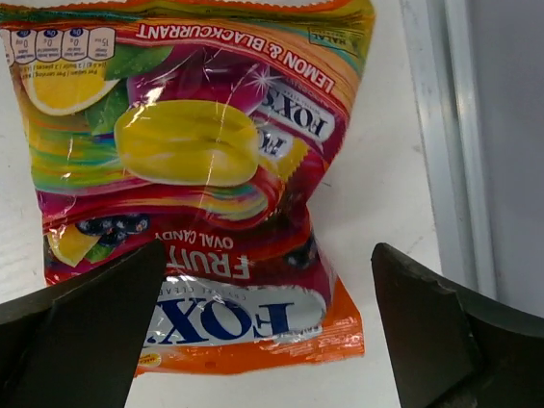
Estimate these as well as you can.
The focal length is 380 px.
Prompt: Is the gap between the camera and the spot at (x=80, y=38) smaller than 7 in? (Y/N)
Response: Y

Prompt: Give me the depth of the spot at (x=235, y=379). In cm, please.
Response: It's about 21.8 cm away.

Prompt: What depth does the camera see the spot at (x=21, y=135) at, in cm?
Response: That's 15.2 cm.

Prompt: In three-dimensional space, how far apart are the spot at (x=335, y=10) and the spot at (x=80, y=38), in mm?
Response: 91 mm

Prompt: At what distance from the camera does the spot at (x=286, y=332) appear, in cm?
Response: It's roughly 15.7 cm from the lens.

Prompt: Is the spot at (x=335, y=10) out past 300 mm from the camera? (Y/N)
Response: N

